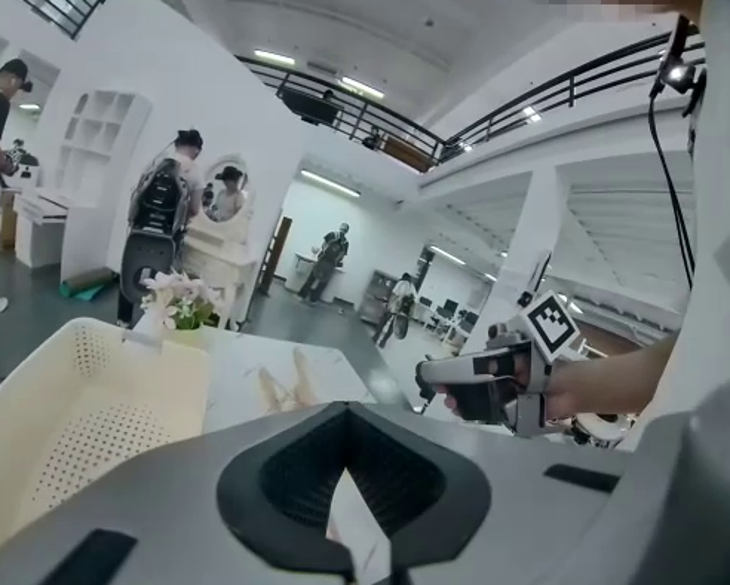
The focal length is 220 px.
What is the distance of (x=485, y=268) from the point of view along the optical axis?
210.87 inches

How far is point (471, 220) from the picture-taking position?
157.48 inches

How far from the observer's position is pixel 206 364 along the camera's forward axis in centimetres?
30.5

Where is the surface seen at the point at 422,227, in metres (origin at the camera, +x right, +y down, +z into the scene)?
(1.291, -1.440, 4.898)

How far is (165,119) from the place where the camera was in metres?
1.30

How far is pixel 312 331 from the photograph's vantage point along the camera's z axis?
117.41 inches

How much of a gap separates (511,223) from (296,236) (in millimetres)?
3805

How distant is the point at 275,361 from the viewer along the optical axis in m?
0.63

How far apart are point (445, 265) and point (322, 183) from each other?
11.164ft

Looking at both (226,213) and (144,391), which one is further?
(226,213)

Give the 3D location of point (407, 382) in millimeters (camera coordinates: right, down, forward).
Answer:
(548, 1138, 2743)

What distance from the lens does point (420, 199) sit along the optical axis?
3573mm

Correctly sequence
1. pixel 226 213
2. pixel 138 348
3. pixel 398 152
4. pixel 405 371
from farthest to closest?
pixel 398 152
pixel 405 371
pixel 226 213
pixel 138 348

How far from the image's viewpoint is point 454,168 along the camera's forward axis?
8.733 feet

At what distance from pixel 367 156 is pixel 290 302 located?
2.73 meters

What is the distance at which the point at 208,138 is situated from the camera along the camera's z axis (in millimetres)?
1502

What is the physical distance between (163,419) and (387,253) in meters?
4.73

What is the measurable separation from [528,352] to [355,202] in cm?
458.0

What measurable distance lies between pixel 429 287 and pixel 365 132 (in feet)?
11.83

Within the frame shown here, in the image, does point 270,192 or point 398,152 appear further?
point 398,152

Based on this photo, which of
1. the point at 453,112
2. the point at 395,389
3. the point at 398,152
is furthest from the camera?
the point at 453,112

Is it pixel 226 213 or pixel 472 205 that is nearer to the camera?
pixel 226 213

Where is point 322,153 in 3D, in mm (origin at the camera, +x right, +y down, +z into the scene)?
(-625, -2181, 3141)
